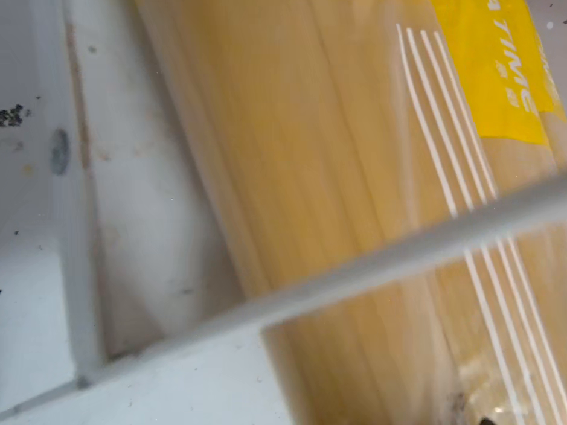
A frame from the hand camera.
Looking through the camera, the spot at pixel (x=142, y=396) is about 0.229 metres away.
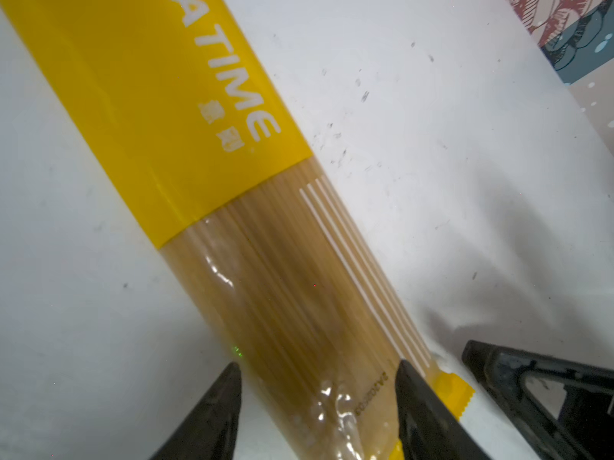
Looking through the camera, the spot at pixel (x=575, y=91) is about 0.436 metres away.
